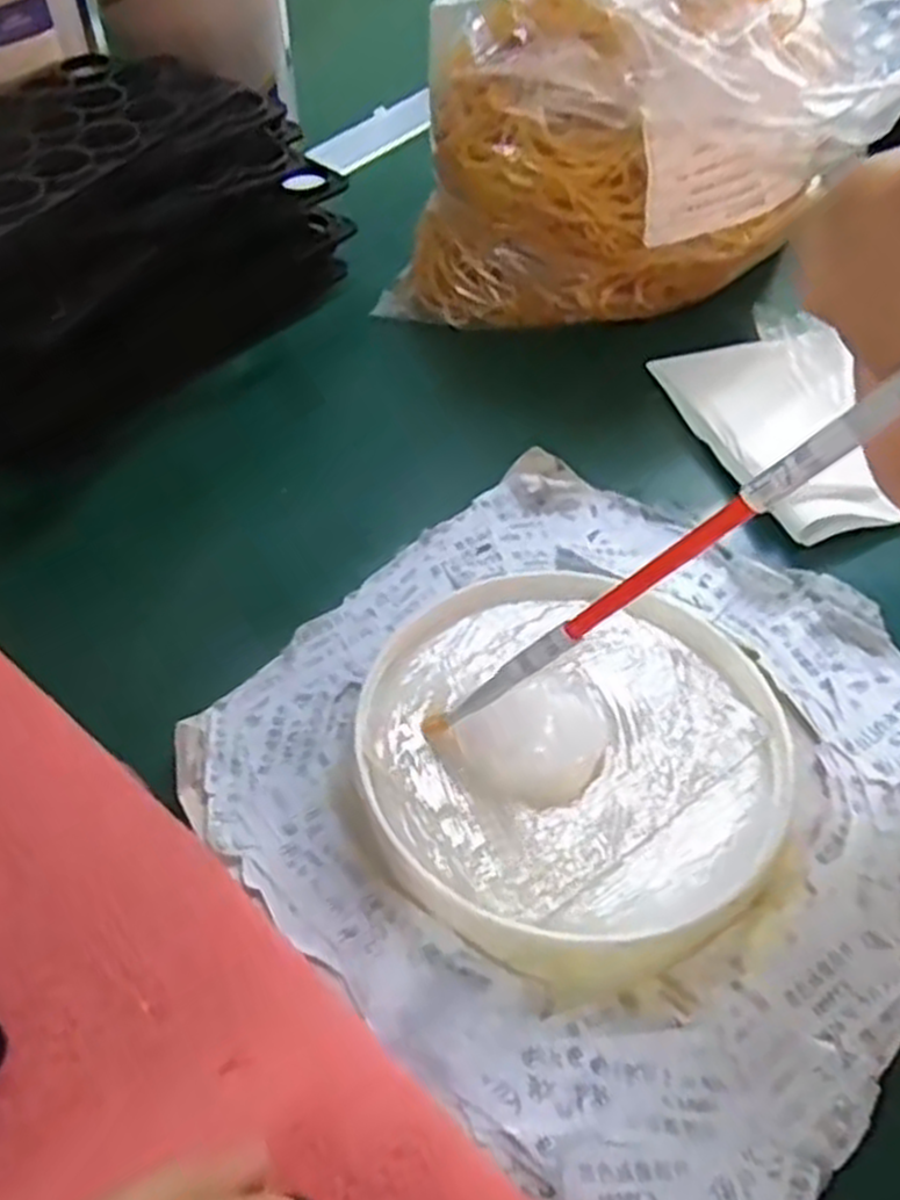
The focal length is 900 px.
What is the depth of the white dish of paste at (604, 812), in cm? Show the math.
Edge pixels: (356, 780), (800, 780)
True span ~ 12.7 cm
Span in the image = 800 - 356 = 444 px
Distance from the camera = focal length * true span / span in the image = 900 * 12.7 / 444 = 25.7 cm
